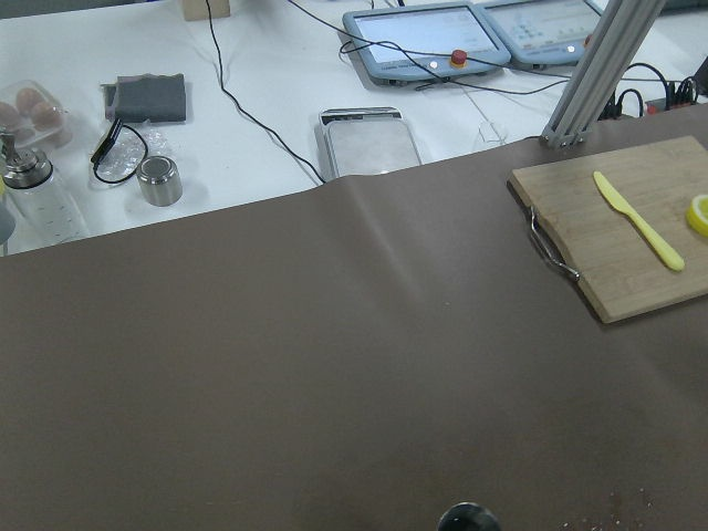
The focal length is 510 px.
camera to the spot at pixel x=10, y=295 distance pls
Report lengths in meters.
Approximately 0.543m.
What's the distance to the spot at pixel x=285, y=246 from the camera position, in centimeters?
It's 61.6cm away.
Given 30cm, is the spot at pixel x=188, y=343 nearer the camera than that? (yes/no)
No.
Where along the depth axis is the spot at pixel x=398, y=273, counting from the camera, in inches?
Approximately 24.0in.
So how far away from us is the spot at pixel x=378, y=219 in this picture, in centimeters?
I'd say 65.4cm.
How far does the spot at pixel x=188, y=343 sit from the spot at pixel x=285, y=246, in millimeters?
About 161mm, straight-line.
